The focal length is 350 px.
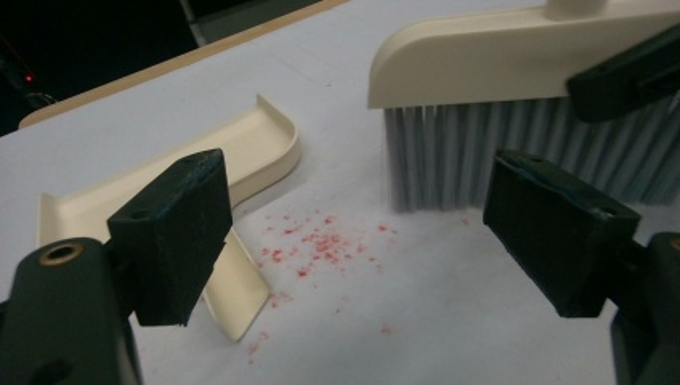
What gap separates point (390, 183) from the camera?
195 millimetres

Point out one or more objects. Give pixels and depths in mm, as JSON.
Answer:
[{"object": "white table", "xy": [449, 320], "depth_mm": 156}, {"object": "brush", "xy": [512, 103], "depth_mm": 158}, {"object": "cream dustpan", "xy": [255, 153], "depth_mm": 261}]

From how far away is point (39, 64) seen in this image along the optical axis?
56.54 inches

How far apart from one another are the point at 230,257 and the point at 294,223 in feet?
0.148

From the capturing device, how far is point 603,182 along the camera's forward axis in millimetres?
175

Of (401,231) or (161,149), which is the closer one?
(401,231)

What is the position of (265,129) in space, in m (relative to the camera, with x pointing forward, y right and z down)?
(0.280, -0.060, -0.051)

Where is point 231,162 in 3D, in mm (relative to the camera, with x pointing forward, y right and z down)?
(258, -80, -22)

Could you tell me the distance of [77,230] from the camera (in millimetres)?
232

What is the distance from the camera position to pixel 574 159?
0.553 ft

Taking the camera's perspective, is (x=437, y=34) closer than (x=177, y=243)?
No

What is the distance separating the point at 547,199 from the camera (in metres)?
0.066

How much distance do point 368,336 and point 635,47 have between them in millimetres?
156

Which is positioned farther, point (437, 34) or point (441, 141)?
point (441, 141)

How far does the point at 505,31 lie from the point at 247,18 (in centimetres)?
172.2

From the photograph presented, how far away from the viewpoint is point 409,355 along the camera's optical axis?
148 millimetres

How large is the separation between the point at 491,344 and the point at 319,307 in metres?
0.078

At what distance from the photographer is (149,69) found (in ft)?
1.480
